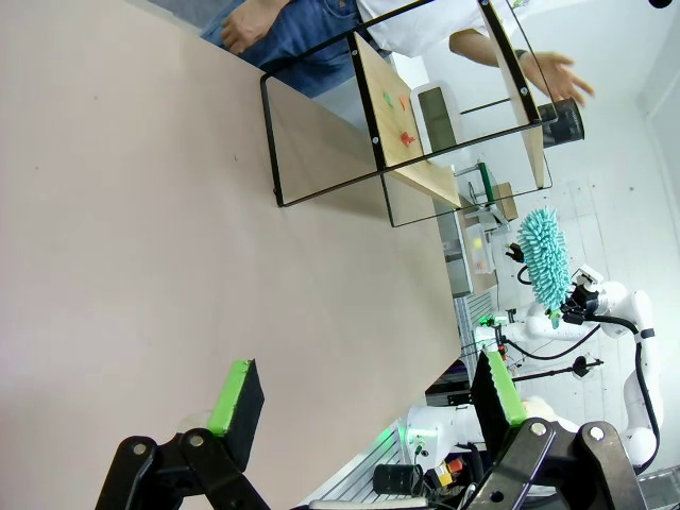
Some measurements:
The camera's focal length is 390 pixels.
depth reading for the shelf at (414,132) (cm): 57.0
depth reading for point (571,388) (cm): 302.8
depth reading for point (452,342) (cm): 109.4
